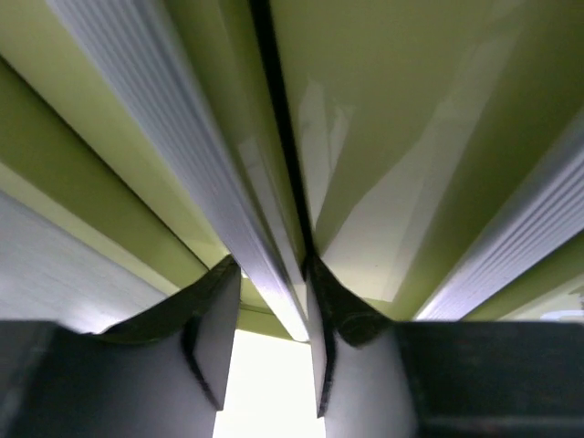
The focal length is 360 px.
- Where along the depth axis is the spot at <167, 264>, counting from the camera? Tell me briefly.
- From the lens, the spot at <167, 264> is about 6.4 in away.
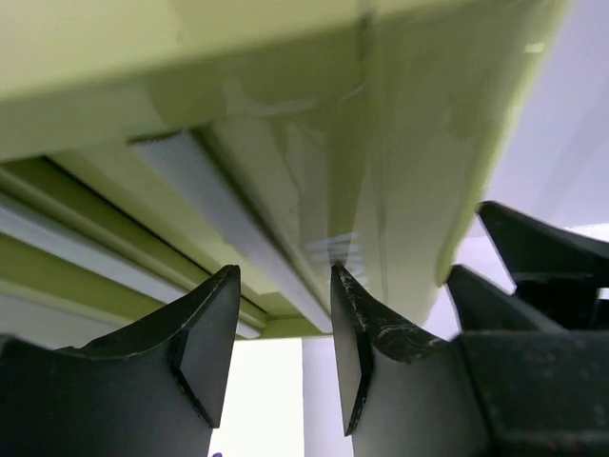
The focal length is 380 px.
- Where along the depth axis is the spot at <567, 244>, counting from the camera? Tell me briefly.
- From the lens, the spot at <567, 244> is about 9.0 in away.
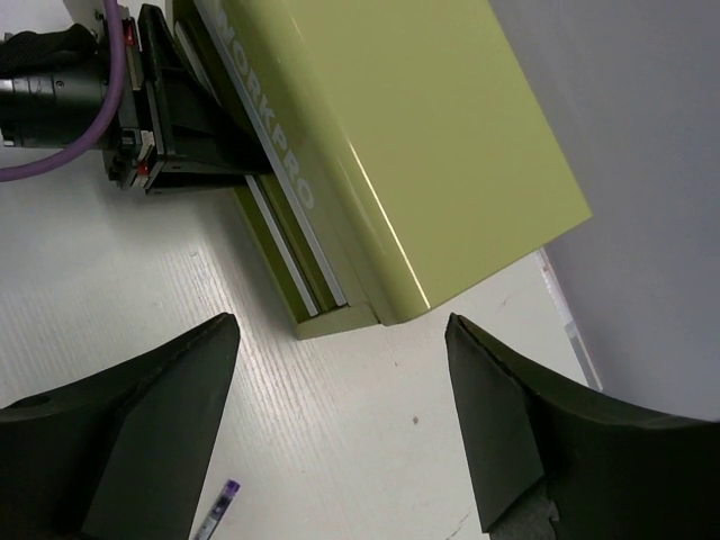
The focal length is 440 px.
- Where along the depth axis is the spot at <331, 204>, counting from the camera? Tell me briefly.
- From the lens, the spot at <331, 204> is about 8.9 in away.
